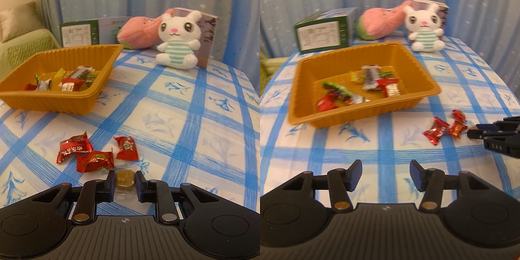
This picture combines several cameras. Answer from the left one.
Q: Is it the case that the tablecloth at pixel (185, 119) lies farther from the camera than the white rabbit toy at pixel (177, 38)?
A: No.
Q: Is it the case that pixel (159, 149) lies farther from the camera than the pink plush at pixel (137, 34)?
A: No.
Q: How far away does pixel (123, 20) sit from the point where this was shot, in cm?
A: About 50.9 centimetres.
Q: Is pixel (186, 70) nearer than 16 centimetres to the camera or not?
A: No.
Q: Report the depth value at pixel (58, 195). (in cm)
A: About 6.9 centimetres.
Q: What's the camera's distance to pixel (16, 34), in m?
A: About 0.829 metres.
